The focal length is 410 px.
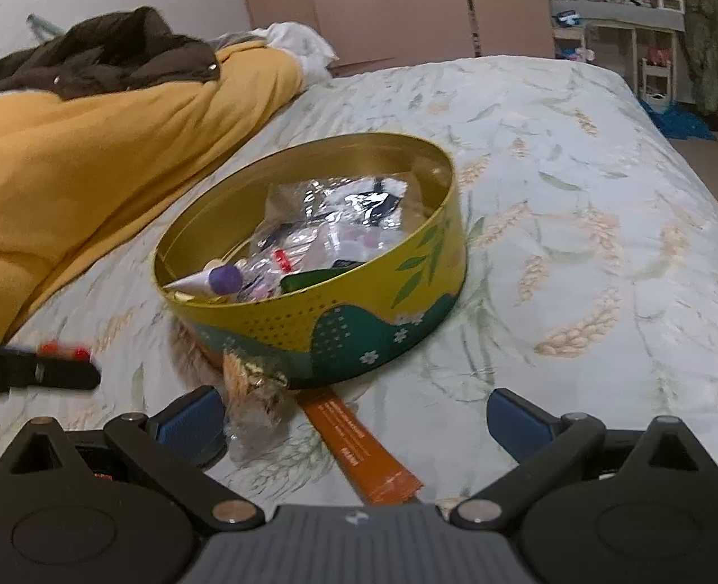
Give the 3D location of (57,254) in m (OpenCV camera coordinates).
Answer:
(-0.417, -0.051, 0.470)

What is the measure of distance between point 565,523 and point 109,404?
0.33 metres

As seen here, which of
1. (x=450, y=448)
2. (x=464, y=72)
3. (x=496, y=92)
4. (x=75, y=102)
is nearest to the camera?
(x=450, y=448)

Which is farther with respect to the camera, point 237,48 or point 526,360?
point 237,48

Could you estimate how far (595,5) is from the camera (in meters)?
1.63

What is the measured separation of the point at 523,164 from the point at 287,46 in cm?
82.4

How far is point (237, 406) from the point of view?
23.3 cm

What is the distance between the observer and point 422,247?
10.18 inches

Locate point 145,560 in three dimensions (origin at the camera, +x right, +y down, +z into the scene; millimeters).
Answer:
(-29, 36, 43)

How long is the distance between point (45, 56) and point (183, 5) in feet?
4.25

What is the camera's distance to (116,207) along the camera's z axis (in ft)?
1.73

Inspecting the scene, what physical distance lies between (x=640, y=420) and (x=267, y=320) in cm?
22.4

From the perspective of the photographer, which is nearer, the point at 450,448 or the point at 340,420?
the point at 450,448

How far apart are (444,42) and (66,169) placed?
6.760ft

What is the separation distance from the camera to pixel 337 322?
0.827 feet

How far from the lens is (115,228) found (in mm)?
523

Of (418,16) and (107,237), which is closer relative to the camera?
(107,237)

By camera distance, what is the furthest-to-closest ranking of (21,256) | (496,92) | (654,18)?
(654,18)
(496,92)
(21,256)

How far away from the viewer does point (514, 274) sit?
0.31m

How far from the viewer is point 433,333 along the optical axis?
289 mm

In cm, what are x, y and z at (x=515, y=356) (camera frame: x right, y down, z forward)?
(9.8, 4.0, 24.8)

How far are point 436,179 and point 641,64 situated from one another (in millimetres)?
2502

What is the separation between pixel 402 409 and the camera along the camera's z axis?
244 millimetres
